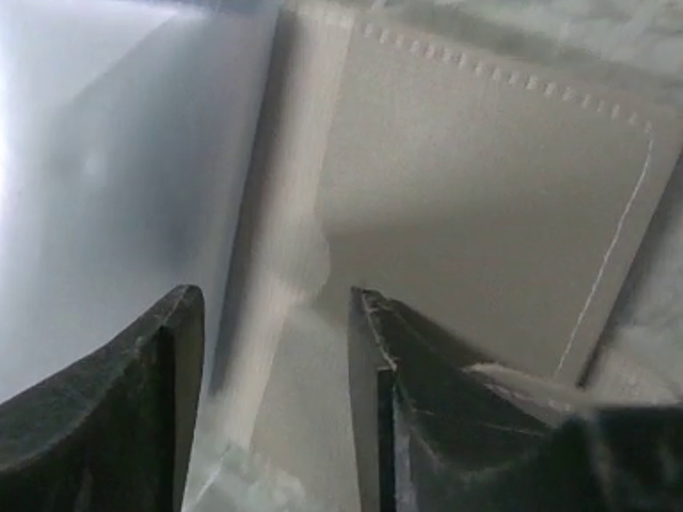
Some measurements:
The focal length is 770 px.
Where along the depth axis is the spot at pixel (481, 201), counting from the camera?
5.6 inches
Camera distance of the spot at pixel (40, 107)?
5.3 inches
Distance of the spot at pixel (160, 402) from the lens?
4.8 inches
Quick one: depth of the spot at pixel (641, 185)?
5.1 inches
Estimate depth: the spot at pixel (285, 63).
6.2 inches
